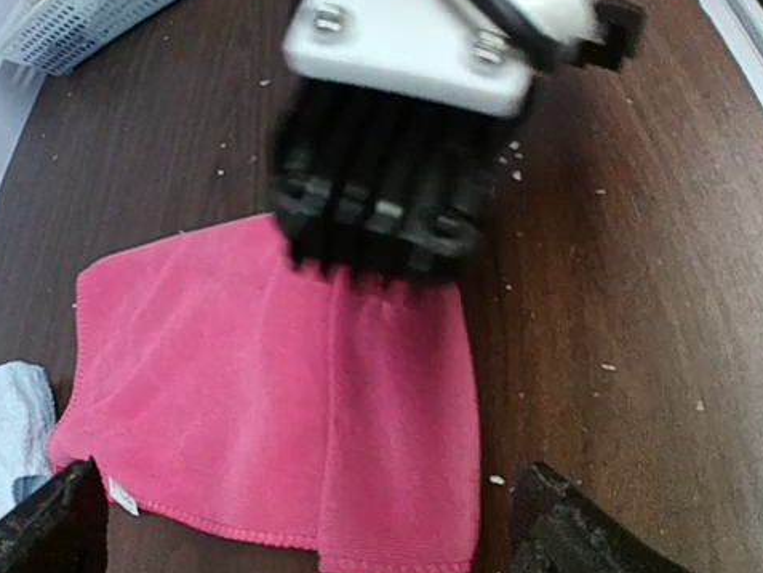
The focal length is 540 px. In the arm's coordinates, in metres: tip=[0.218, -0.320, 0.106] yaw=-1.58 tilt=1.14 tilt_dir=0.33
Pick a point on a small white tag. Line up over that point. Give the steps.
Small white tag: pixel (119, 493)
Where the gripper would land: (457, 512)
Error right in the picture ≈ -0.168 m
Error up in the picture ≈ 0.012 m
Picture right, in the arm's axes = (cos(yaw), sin(yaw)) = (cos(-1.58), sin(-1.58)) = (-0.009, -1.000)
Picture up, in the arm's axes = (-sin(yaw), cos(yaw)) = (1.000, -0.009)
Move = error right × picture right + error up × picture up = -0.168 × (-0.009, -1.000) + 0.012 × (1.000, -0.009) = (0.014, 0.168) m
Target = tip + move = (0.218, -0.320) + (0.014, 0.168) = (0.232, -0.152) m
Length of the move = √(0.014² + 0.168²) = 0.169 m
Lined up before moving (within 0.02 m)? 0.169 ≥ 0.02, so no
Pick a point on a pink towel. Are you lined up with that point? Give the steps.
Pink towel: pixel (264, 404)
Where the gripper would land: (457, 512)
Error right in the picture ≈ -0.072 m
Error up in the picture ≈ 0.047 m
Picture right, in the arm's axes = (cos(yaw), sin(yaw)) = (cos(-1.58), sin(-1.58)) = (-0.009, -1.000)
Picture up, in the arm's axes = (-sin(yaw), cos(yaw)) = (1.000, -0.009)
Move = error right × picture right + error up × picture up = -0.072 × (-0.009, -1.000) + 0.047 × (1.000, -0.009) = (0.048, 0.072) m
Target = tip + move = (0.218, -0.320) + (0.048, 0.072) = (0.266, -0.248) m
Length of the move = √(0.048² + 0.072²) = 0.087 m
Lined up (within 0.02 m)? 0.087 ≥ 0.02, so no
